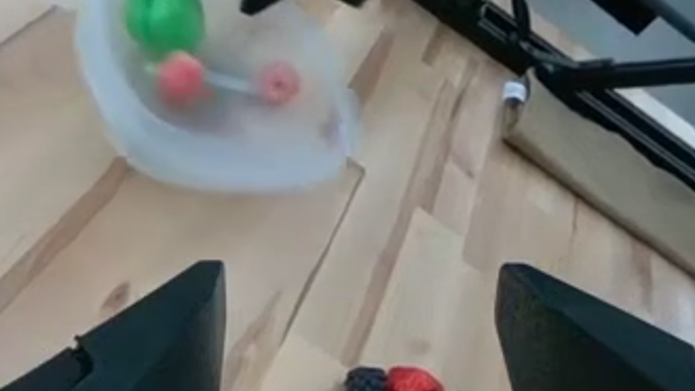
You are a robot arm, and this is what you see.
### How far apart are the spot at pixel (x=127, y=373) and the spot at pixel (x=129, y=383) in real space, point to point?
0.2 cm

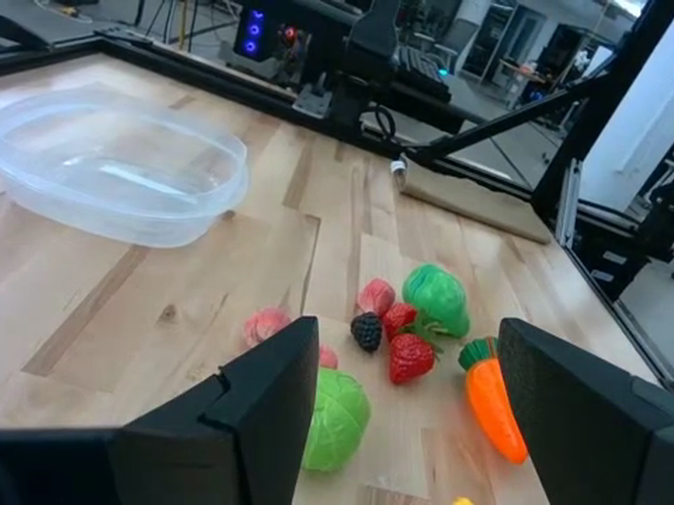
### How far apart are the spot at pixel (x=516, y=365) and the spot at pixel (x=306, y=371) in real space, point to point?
4.4 cm

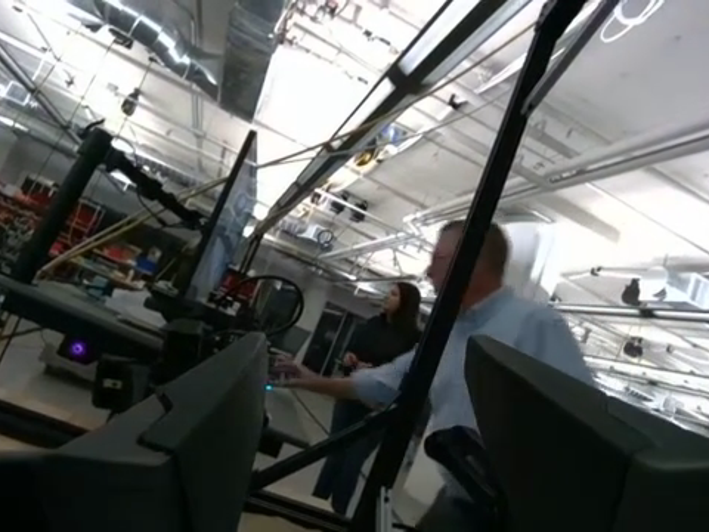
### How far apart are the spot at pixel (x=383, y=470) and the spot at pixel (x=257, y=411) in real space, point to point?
84.4 cm

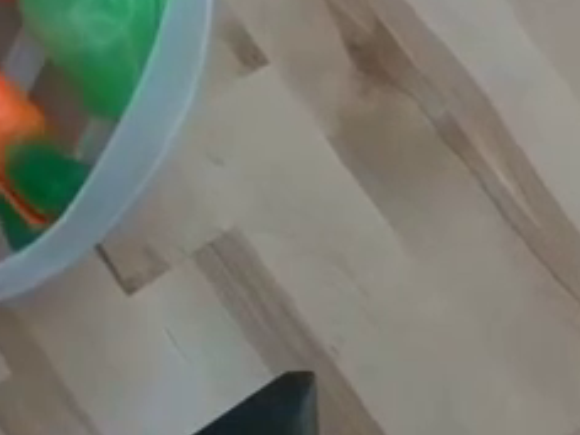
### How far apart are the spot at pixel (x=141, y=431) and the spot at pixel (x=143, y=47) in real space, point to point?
12.6 cm

